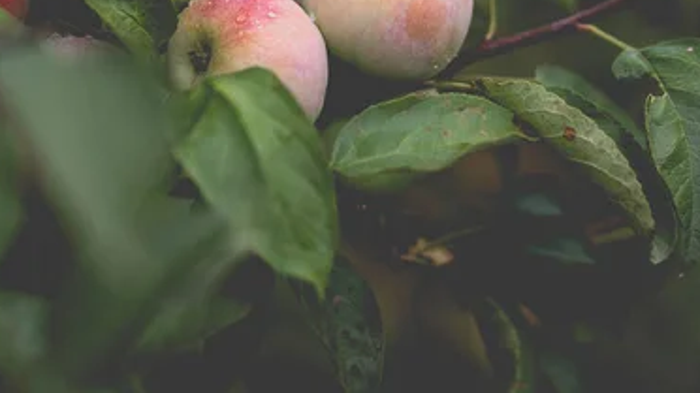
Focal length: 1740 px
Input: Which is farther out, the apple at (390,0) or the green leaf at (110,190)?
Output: The apple
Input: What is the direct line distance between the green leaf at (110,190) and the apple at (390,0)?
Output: 0.246 m
